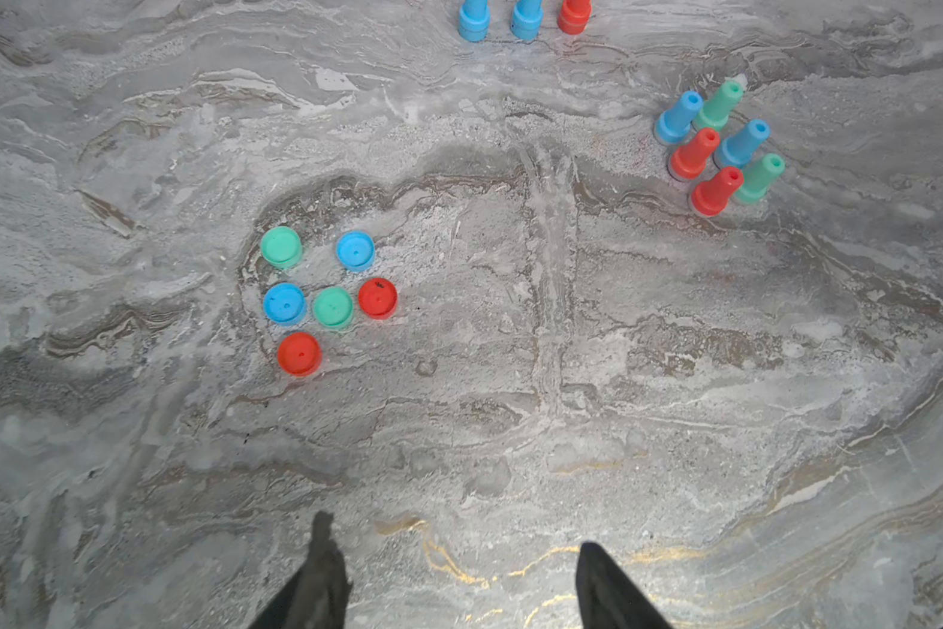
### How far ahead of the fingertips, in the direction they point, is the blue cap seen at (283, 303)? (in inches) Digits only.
7.3

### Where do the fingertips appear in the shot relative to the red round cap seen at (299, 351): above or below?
Below

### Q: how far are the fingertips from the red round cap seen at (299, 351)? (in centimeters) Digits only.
19.7

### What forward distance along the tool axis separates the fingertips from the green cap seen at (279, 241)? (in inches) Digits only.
8.5

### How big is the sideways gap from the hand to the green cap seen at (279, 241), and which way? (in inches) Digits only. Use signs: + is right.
-4.9

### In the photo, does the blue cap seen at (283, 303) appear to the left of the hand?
Yes

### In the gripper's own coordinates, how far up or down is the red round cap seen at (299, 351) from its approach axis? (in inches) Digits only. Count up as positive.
-1.4

